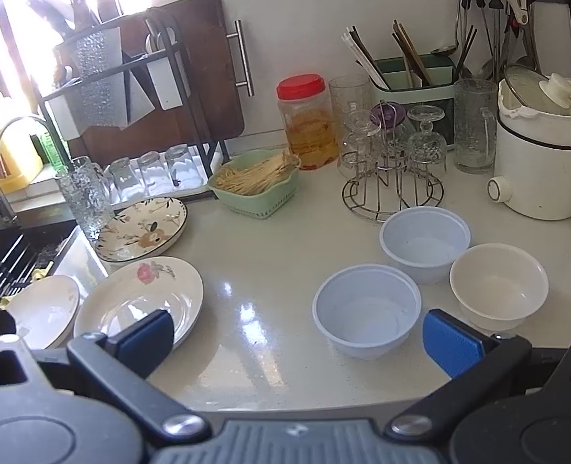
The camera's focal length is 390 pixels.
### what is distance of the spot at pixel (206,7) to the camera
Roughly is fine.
roughly 63 cm

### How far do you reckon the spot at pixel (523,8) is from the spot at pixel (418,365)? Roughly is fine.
roughly 61 cm

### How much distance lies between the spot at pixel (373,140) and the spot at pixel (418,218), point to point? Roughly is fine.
roughly 15 cm

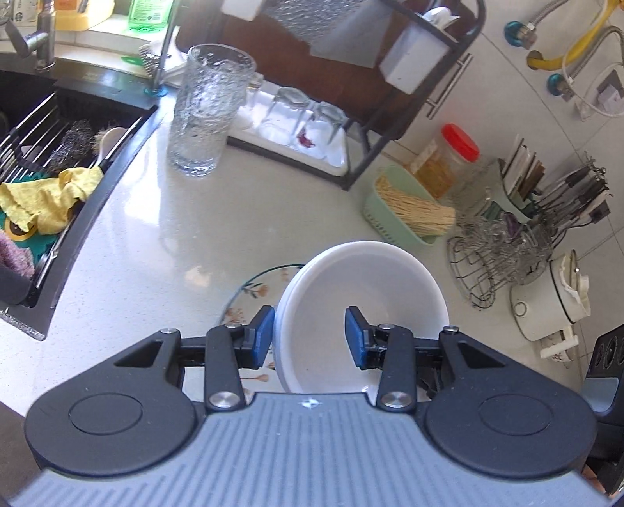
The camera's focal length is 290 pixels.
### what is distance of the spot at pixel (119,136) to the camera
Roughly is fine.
roughly 37 cm

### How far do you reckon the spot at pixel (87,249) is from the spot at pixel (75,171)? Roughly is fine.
roughly 14 cm

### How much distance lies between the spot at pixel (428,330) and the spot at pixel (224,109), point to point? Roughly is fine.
roughly 29 cm

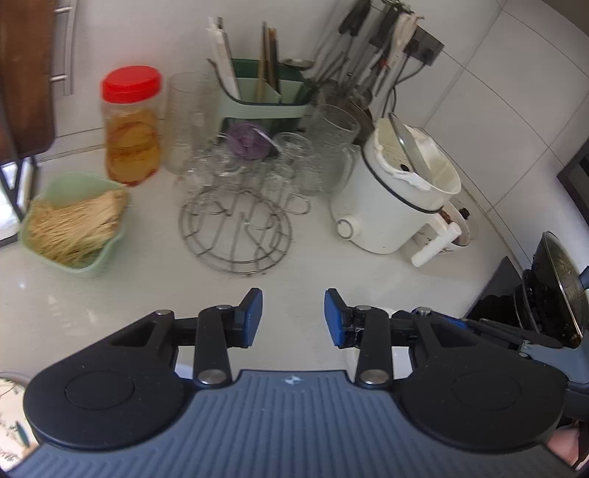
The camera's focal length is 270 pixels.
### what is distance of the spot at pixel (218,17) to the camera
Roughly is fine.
roughly 29 cm

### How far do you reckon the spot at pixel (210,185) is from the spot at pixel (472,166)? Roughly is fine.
roughly 90 cm

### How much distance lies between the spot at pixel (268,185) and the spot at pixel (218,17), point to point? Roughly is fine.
roughly 26 cm

